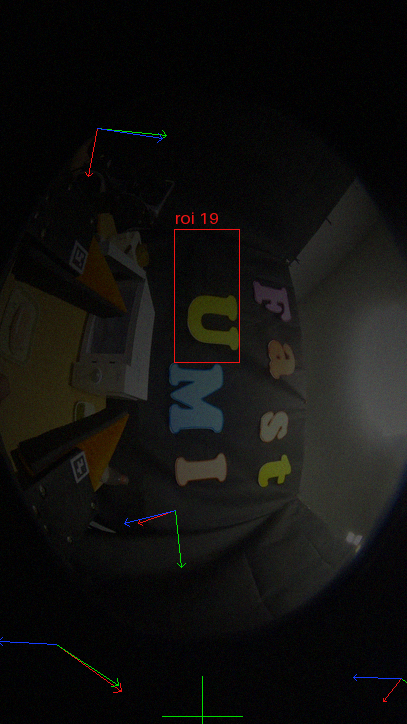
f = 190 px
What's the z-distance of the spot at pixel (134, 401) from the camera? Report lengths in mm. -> 811 mm
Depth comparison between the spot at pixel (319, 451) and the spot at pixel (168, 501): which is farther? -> the spot at pixel (319, 451)
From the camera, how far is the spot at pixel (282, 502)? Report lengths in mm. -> 769 mm
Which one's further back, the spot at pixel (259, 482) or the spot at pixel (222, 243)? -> the spot at pixel (222, 243)
